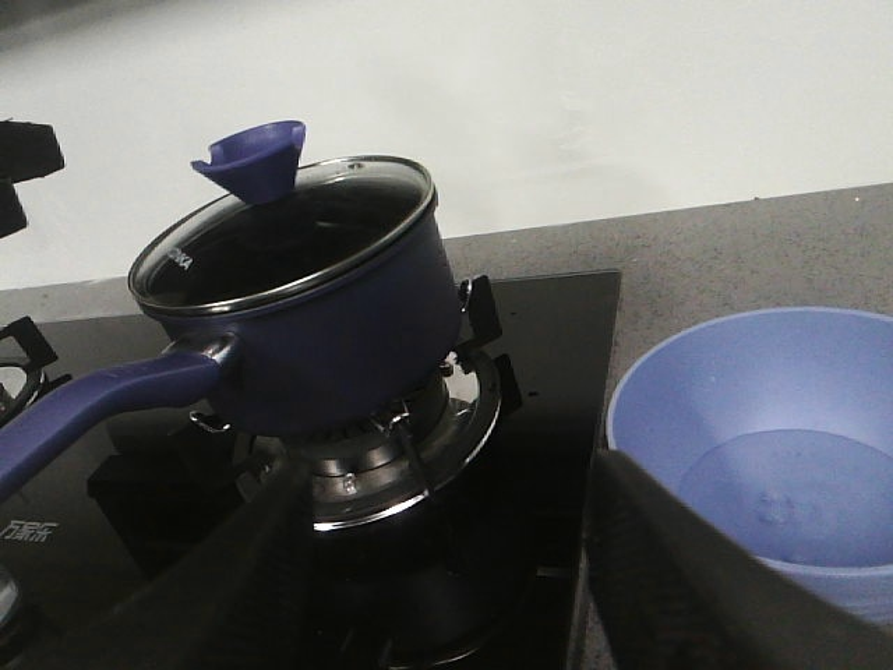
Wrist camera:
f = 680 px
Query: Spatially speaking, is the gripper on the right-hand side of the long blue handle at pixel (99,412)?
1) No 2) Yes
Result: 2) Yes
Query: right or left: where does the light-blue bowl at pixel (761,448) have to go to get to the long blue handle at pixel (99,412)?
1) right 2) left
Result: 2) left
